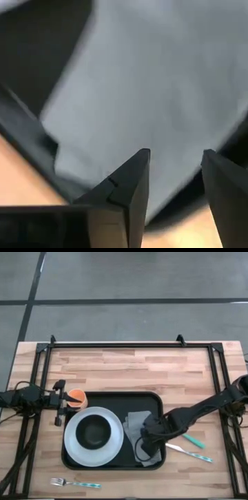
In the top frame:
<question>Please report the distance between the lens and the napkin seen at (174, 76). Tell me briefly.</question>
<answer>15.3 cm or so.</answer>
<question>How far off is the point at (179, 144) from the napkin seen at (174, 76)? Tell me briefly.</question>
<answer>They're about 5.0 cm apart.</answer>
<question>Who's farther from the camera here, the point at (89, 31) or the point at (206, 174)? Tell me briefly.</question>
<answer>The point at (89, 31) is deeper.</answer>
